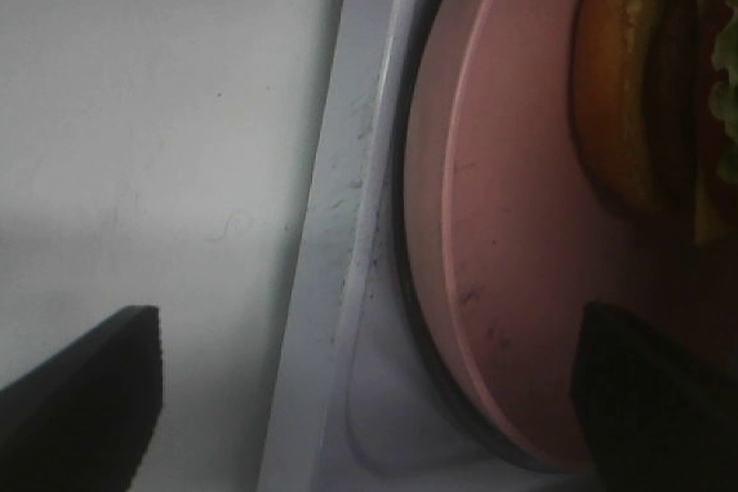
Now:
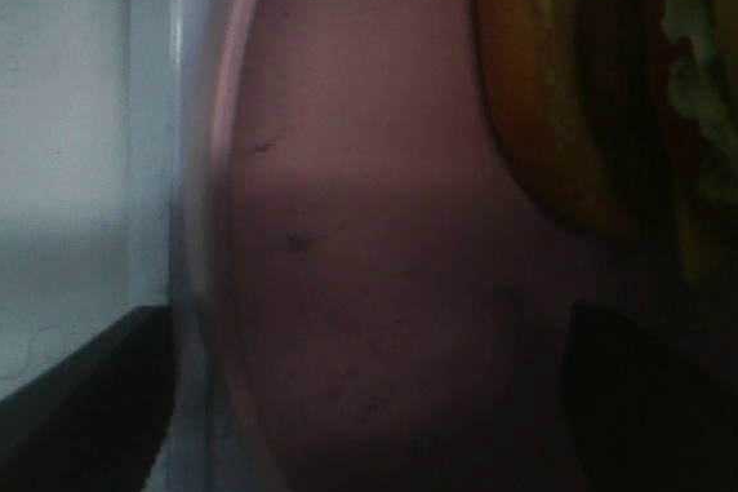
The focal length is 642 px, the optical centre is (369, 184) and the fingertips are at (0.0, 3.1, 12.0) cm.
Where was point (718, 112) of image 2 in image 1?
[737, 120]
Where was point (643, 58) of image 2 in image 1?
[688, 81]
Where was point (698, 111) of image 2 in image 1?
[725, 117]
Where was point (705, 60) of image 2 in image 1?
[734, 84]
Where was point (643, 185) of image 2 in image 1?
[672, 171]
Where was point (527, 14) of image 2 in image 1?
[617, 42]
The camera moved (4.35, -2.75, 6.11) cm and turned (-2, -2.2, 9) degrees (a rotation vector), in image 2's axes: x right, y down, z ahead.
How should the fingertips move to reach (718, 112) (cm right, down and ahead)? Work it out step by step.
In image 1: (737, 120)
Lens distortion: small
Without the rotation = (737, 120) rotated by (2, 2.2, -9) degrees = (756, 35)
Parallax in y = 35 - 112 = -77 px
Pixels from centre = 35 - 184 = -149 px
Depth = (focal length * move down - pixels from centre * move ahead) / parallax = (642 * (-2.75) - (-149) * 6.11) / (-77) = (-1765.5 - (-910.39)) / (-77) = -855.11 / (-77) = 11.1 cm
Right of the camera = (x - centre x) * depth / focal length = (718 - 369) * 11.1 / 642 = 6.0 cm
Down from the camera = (y - centre y) * depth / focal length = (112 - 184) * 11.1 / 642 = -1.2 cm
Offset = (right, down, depth) - fingertips = (6.0, -1.2, 11.1) - (0.0, 3.1, 12.0) = (6.0, -4.3, -0.9) cm
Between the fingers? no
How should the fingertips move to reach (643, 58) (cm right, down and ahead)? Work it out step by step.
In image 1: (688, 81)
Lens distortion: small
Without the rotation = (688, 81) rotated by (2, 2.2, -9) degrees = (699, 4)
Parallax in x = 699 - 643 = 56 px
Pixels from centre = 699 - 369 = 330 px
Depth = (focal length * move right - pixels from centre * move ahead) / parallax = (642 * 4.35 - 330 * 6.11) / 56 = (2792.7 - 2016.3) / 56 = 776.4 / 56 = 13.9 cm
Right of the camera = (x - centre x) * depth / focal length = (643 - 369) * 13.9 / 642 = 5.9 cm
Down from the camera = (y - centre y) * depth / focal length = (58 - 184) * 13.9 / 642 = -2.7 cm
Offset = (right, down, depth) - fingertips = (5.9, -2.7, 13.9) - (0.0, 3.1, 12.0) = (5.9, -5.8, 1.9) cm
Between the fingers? no
